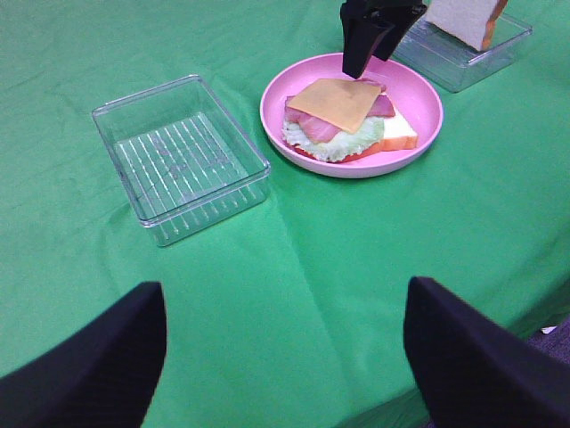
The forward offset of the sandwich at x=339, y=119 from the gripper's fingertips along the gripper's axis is 372 millimeters.
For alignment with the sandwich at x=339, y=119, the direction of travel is right.
